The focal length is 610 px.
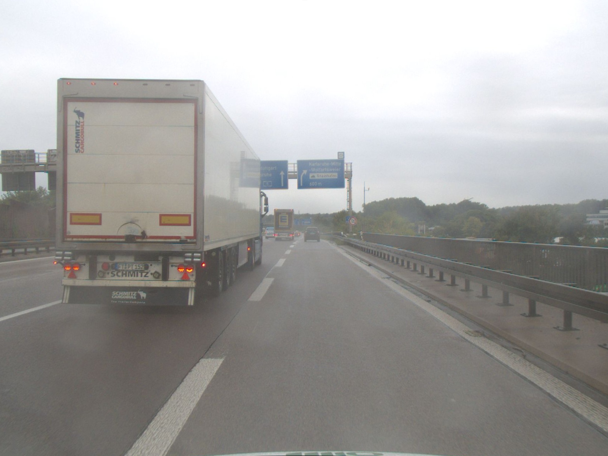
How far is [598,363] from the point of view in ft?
21.7

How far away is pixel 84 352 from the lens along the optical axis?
7655mm

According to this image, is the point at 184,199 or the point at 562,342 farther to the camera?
the point at 184,199

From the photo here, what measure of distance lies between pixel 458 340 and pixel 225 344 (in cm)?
352

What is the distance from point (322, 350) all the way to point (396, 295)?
6545 millimetres

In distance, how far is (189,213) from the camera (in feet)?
31.7

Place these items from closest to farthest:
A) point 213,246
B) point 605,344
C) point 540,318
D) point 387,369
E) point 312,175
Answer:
1. point 387,369
2. point 605,344
3. point 540,318
4. point 213,246
5. point 312,175

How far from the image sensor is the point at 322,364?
7132 mm

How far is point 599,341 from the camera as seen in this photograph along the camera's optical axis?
7607 millimetres

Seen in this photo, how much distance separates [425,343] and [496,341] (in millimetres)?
1008

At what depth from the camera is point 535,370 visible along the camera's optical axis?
674cm

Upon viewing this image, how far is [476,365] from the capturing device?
23.1 ft

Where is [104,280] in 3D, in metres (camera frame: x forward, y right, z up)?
(9.66, -3.14, -0.79)

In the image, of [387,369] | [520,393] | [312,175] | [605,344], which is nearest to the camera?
[520,393]

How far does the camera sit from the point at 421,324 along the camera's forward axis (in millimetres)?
9871

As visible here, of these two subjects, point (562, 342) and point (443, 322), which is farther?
point (443, 322)

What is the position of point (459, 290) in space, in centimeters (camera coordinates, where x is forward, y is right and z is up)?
(1385, 350, -134)

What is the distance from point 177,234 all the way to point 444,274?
910cm

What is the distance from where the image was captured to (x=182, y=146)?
383 inches

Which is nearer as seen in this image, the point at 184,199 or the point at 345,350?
the point at 345,350

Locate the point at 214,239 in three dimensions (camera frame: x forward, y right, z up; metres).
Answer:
(11.96, -1.76, -0.20)

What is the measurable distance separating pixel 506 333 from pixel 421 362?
2.16 meters

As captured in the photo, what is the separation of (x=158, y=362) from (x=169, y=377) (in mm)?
817
